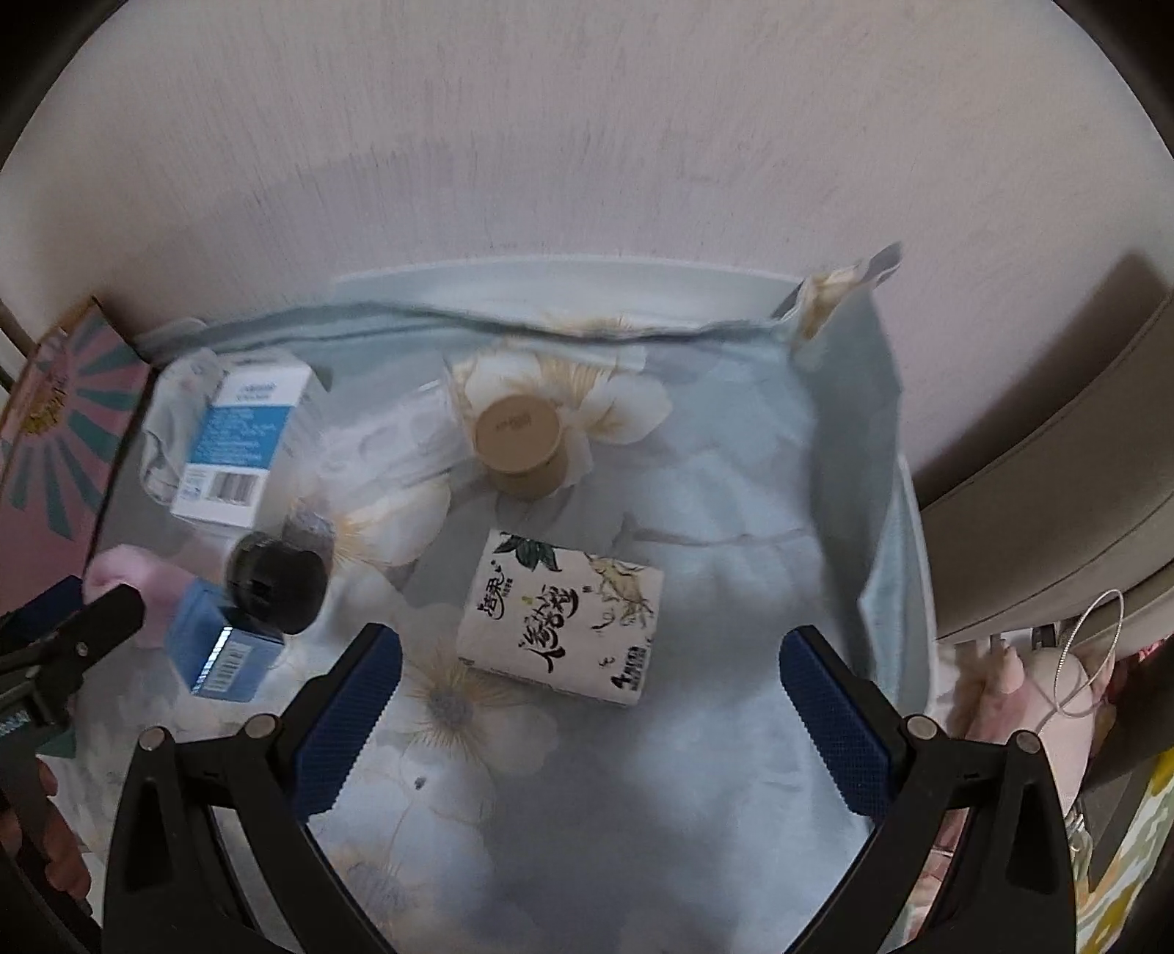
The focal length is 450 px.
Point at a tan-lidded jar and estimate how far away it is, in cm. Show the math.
Location: (519, 445)
Edge pixels: (511, 396), (528, 499)
Size in pixels = √((528 − 511)² + (499 − 396)²) = 104 px
Actual size ≈ 4.0 cm
Distance = focal length × actual size ÷ size in pixels = 450 × 4.0 ÷ 104 = 17.3 cm
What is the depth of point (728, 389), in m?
0.189
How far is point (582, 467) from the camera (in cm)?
17.7
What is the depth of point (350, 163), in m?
0.134
